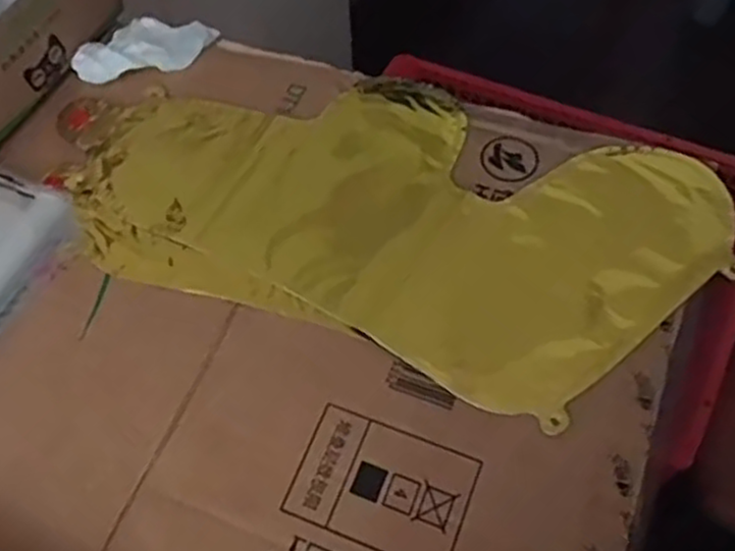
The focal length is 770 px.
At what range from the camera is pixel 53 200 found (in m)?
0.506

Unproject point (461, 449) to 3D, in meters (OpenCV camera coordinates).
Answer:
(0.050, 0.095, 0.415)

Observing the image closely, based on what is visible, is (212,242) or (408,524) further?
(212,242)

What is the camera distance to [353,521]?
1.289 ft

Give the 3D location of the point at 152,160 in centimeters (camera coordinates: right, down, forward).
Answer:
(-14.8, -7.8, 52.3)

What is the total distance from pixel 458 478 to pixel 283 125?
10.49 inches

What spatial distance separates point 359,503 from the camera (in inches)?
15.67

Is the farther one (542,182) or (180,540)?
(542,182)

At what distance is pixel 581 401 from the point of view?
1.405 feet

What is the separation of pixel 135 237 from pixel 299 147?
12.4 cm

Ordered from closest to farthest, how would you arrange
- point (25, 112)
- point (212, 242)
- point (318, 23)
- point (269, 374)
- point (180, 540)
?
point (180, 540) → point (269, 374) → point (212, 242) → point (25, 112) → point (318, 23)

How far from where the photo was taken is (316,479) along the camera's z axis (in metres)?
0.404

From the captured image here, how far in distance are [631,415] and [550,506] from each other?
2.82 inches

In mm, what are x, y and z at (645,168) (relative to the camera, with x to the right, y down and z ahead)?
(180, -69, 511)

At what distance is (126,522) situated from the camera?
39.0 centimetres

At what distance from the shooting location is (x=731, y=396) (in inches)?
30.82

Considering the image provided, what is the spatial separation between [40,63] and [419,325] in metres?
0.336

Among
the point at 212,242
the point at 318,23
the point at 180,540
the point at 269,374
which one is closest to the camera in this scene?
the point at 180,540

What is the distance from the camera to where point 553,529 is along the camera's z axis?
1.292 feet

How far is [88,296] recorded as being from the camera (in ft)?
1.527

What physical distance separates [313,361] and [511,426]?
117 millimetres

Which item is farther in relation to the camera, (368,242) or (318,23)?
(318,23)
